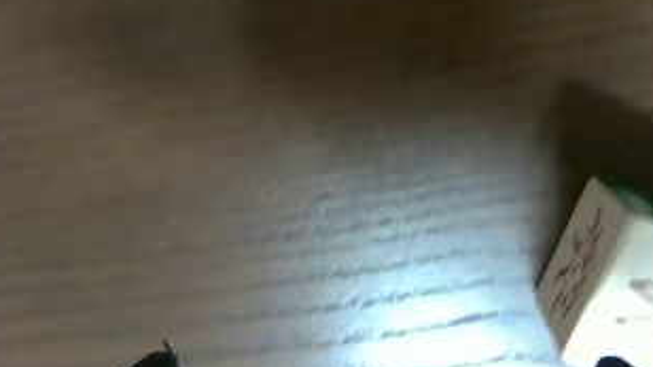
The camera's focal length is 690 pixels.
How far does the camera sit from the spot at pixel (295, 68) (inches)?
Estimated at 5.8 in.

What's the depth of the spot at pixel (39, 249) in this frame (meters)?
It's roughly 0.165 m from the lens.

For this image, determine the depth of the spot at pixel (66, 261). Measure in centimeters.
Maybe 16.5 cm.

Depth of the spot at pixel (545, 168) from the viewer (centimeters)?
Somewhere near 14.5 cm.

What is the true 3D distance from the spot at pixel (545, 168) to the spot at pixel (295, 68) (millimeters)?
Best guess: 58 mm.

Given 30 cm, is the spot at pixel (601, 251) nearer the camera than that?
yes

